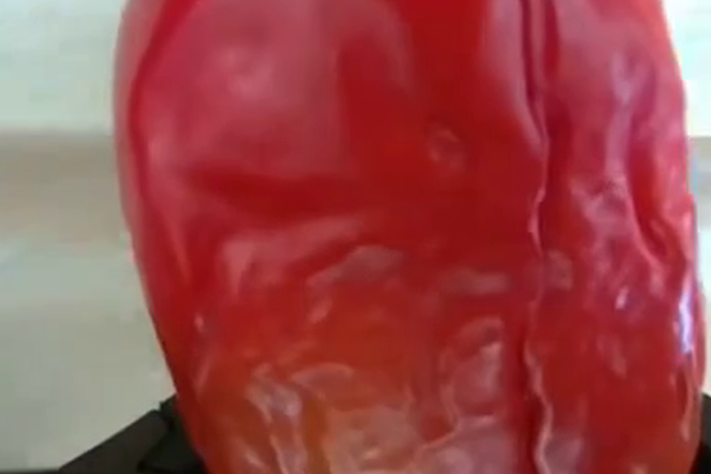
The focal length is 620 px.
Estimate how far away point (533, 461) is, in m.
0.060
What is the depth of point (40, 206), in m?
0.142
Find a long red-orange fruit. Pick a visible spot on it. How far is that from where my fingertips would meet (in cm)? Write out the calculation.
Where the fingertips would meet: at (425, 353), depth ≈ 11.0 cm
Long red-orange fruit: at (409, 240), depth ≈ 5.9 cm
Ahead = object depth − fingertip depth = 5.9 − 11.0 = -5.1 cm
Right of the fingertips ≈ -0.6 cm
Down from the fingertips ≈ -2.0 cm
Total distance = √(ahead² + right² + down²) = √((-5.1)² + (-0.6)² + (-2.0)²) = 5.5 cm
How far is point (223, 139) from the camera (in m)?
0.060
